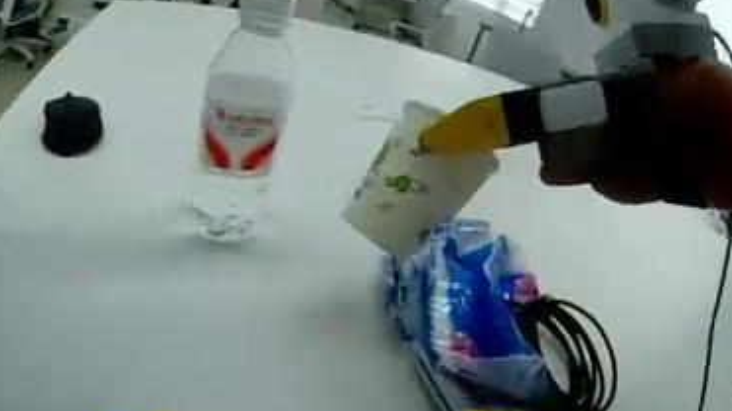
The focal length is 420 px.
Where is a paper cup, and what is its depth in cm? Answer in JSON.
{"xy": [411, 190], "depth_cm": 22.7}
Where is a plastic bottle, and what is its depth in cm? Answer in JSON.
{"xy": [253, 72], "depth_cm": 22.7}
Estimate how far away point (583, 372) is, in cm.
28.0
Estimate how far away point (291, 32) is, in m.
0.865
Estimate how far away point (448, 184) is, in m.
0.219
